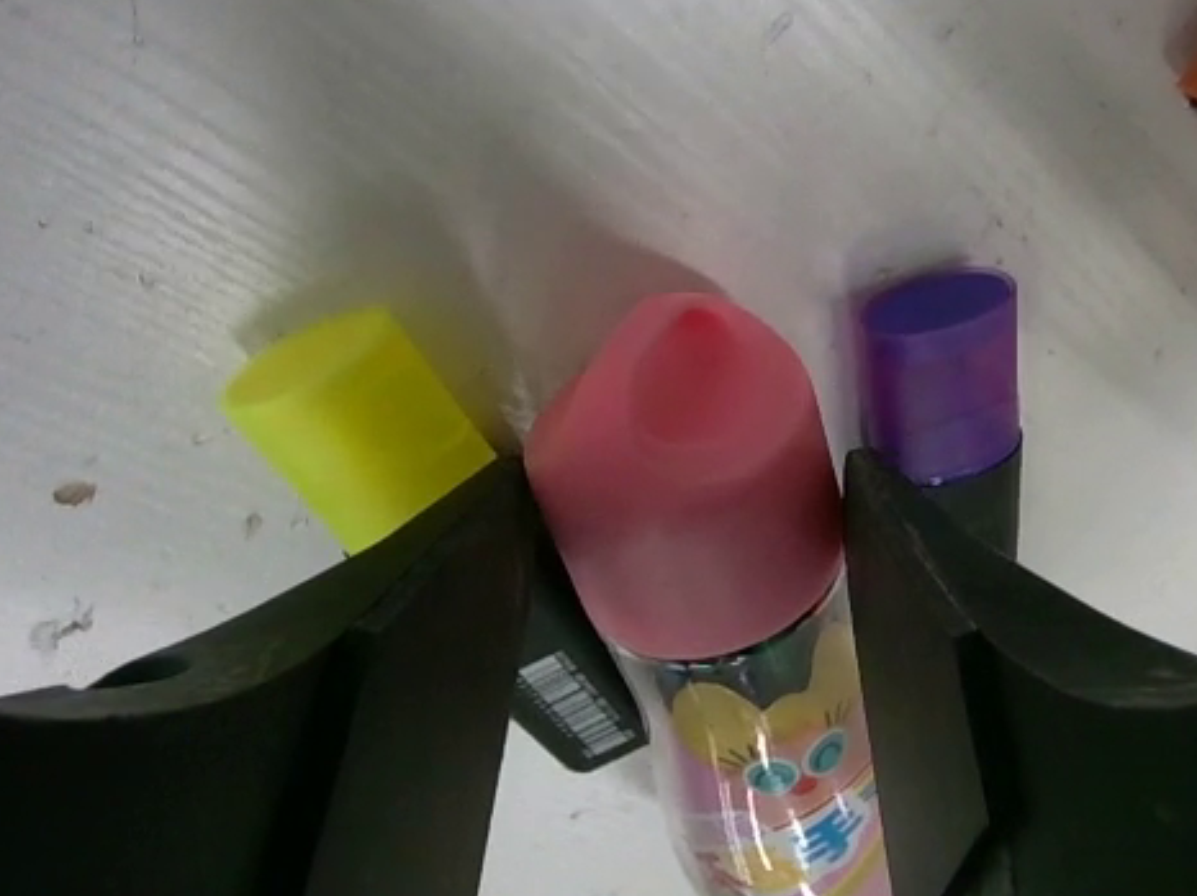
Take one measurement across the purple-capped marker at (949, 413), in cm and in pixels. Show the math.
Actual span ≈ 2.5 cm
Endpoints: (864, 417), (1018, 411)
Apparent span = sqrt((1018 - 864)^2 + (417 - 411)^2) = 154 px
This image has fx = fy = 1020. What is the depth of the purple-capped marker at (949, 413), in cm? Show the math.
Depth = focal length * actual span / apparent span = 1020 * 2.5 / 154 = 16.6 cm
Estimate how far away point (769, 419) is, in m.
0.13
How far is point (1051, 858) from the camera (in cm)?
5.8
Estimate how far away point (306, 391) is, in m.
0.13
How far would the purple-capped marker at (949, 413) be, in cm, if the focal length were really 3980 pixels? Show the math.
Depth = focal length * actual span / apparent span = 3980 * 2.5 / 154 = 64.6 cm
